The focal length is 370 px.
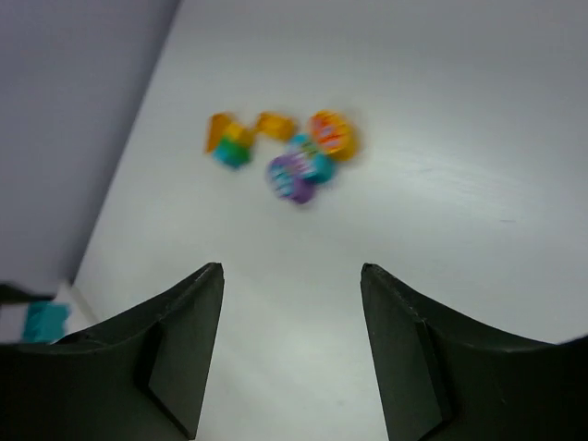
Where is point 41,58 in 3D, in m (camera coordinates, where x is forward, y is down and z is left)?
(0.646, -0.293, 0.458)

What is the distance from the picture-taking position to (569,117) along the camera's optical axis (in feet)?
1.04

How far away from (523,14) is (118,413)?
44.9 cm

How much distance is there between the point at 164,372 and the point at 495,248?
0.33 metres

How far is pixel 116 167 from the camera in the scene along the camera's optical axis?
74.6 cm

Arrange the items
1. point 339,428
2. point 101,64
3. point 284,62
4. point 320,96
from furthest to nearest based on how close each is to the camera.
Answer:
point 101,64 > point 284,62 > point 320,96 > point 339,428

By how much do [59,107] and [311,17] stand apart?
0.52 metres

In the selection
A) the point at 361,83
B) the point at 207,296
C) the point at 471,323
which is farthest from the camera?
the point at 361,83

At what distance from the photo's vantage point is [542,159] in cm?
32.2

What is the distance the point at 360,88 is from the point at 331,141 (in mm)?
79

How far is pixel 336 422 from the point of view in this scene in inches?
15.29

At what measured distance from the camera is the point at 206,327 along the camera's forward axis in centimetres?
12.3

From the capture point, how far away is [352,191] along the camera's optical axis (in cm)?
42.4

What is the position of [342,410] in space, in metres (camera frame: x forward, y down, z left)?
(0.386, 0.202, -0.052)

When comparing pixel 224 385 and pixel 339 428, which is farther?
pixel 224 385

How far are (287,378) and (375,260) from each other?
178 mm

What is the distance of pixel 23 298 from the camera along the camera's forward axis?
0.31 metres

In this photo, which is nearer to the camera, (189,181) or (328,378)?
(328,378)

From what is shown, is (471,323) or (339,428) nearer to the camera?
(471,323)

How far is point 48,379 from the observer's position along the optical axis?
0.05 m

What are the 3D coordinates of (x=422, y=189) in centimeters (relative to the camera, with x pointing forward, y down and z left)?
(37.9, -3.3, -13.3)

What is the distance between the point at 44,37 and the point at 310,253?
0.63 m

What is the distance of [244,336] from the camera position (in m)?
0.48
